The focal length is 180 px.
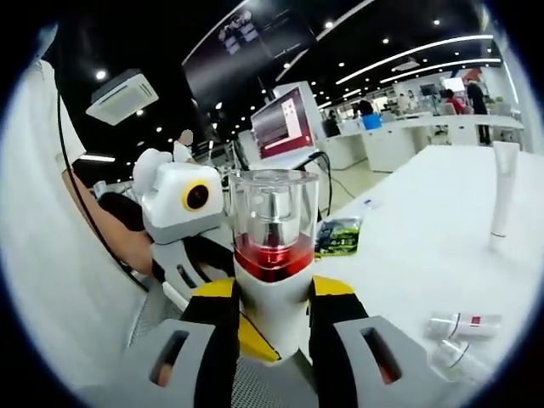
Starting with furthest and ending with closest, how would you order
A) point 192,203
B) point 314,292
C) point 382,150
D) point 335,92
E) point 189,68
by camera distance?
point 335,92 > point 382,150 > point 189,68 > point 192,203 > point 314,292

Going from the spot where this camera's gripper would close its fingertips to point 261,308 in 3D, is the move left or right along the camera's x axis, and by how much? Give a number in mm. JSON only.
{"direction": "left", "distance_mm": 18}

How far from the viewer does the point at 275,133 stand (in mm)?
685

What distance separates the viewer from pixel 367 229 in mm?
377

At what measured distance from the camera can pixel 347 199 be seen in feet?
7.33

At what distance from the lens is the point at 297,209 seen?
0.08 meters

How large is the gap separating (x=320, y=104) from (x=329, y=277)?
5.34 meters

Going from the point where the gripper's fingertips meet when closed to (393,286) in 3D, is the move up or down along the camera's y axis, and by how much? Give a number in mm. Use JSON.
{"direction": "down", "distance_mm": 79}

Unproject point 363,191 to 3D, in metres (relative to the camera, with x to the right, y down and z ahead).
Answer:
(1.228, -0.119, 2.246)

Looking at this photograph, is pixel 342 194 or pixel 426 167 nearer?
pixel 426 167

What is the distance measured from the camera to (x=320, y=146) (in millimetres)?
3809

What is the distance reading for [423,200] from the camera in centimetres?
36.2

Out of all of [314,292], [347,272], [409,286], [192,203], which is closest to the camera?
[314,292]

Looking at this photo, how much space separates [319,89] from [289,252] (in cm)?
557.9

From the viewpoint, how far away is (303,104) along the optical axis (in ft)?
1.74

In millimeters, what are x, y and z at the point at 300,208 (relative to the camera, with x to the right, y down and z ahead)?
(12, 4, 79)

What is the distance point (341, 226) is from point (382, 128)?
8.566 feet

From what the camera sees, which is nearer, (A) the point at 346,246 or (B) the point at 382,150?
(A) the point at 346,246

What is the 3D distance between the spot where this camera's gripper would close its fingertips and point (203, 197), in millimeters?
92

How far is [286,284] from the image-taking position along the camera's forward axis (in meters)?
0.08

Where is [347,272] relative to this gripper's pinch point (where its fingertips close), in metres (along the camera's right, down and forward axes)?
(0.123, 0.076, 0.162)

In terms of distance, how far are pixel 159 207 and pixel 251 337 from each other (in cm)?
11.4

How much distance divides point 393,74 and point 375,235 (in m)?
6.55

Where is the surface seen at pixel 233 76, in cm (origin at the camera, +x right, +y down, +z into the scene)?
(-15.7, -48.6, 56.8)

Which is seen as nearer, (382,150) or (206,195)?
(206,195)

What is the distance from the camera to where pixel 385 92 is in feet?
13.68

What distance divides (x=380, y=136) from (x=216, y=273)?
2.91 m
